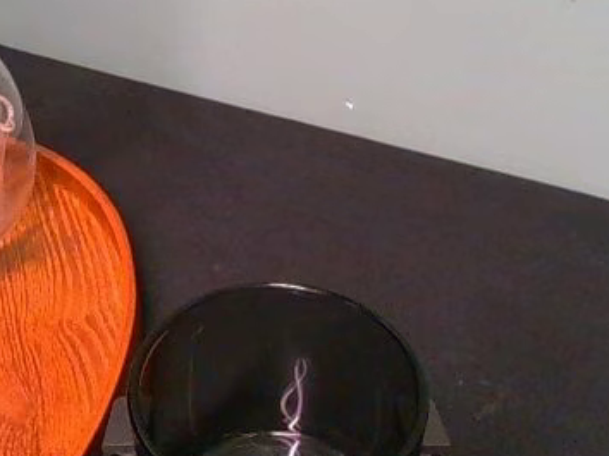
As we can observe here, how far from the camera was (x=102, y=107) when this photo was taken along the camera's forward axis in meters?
0.417

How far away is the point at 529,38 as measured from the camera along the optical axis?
31.6cm

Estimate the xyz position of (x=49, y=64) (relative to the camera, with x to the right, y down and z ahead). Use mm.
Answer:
(-187, -120, 480)

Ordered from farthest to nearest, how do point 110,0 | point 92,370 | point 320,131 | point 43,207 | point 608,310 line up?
point 110,0 → point 320,131 → point 43,207 → point 608,310 → point 92,370

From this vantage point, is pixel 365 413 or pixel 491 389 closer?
pixel 365 413

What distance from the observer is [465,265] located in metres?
0.289

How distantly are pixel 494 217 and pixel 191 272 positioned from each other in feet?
0.465

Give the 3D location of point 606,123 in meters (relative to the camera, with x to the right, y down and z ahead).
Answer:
(0.137, -0.048, 0.318)

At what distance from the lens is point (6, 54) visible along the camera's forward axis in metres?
0.495

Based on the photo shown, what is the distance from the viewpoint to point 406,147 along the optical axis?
0.374 meters

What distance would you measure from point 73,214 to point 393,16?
0.606ft

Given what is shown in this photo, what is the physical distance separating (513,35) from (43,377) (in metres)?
0.250

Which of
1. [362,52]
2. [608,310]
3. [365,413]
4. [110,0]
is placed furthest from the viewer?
[110,0]

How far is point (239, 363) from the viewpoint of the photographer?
18.6 cm

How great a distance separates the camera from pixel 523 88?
1.076 feet

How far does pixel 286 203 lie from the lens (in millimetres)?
327

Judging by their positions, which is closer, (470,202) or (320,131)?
(470,202)

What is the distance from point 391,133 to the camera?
0.375 metres

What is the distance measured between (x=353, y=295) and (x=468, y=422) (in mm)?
70

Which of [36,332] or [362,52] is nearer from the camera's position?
[36,332]

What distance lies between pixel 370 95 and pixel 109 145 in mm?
148

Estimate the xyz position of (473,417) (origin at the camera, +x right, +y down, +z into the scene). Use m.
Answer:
(0.054, 0.061, 0.223)

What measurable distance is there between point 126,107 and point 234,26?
86 millimetres
